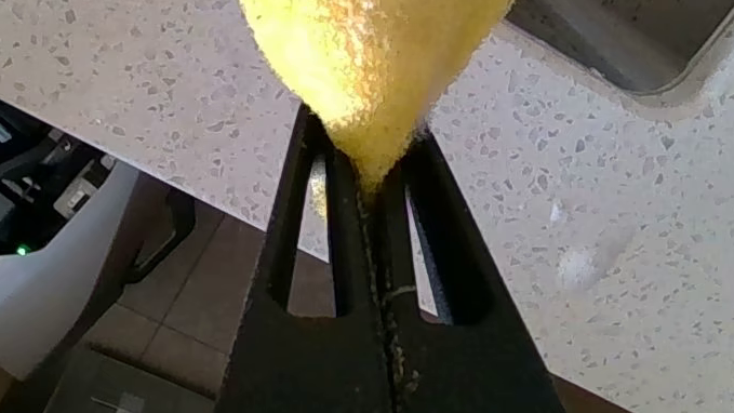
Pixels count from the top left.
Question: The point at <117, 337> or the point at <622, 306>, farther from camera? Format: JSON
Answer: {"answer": "point at <117, 337>"}

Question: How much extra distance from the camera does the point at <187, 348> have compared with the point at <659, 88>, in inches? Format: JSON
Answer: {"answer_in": 38.4}

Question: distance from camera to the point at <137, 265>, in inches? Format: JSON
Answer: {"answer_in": 40.7}

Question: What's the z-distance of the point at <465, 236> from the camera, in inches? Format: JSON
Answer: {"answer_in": 3.8}

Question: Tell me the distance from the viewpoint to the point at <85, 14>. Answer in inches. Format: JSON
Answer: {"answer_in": 8.3}

